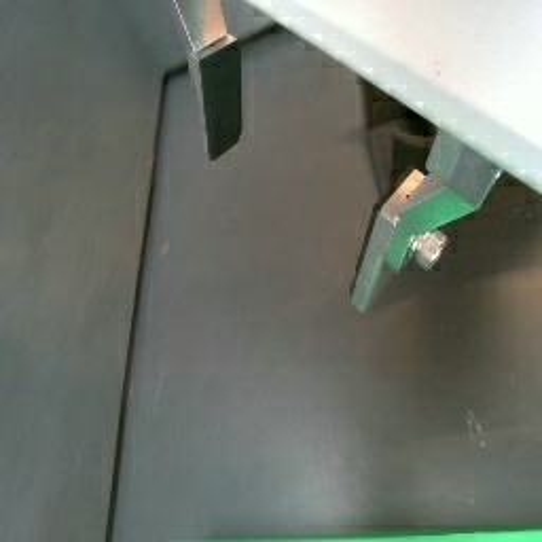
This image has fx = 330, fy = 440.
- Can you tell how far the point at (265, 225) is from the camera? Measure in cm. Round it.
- 27 cm
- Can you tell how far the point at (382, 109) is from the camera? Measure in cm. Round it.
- 26 cm
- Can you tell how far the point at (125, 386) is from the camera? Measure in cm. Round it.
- 25 cm
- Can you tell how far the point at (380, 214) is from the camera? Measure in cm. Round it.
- 11 cm
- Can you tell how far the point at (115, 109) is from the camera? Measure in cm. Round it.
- 33 cm
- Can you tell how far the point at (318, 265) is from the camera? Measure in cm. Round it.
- 25 cm
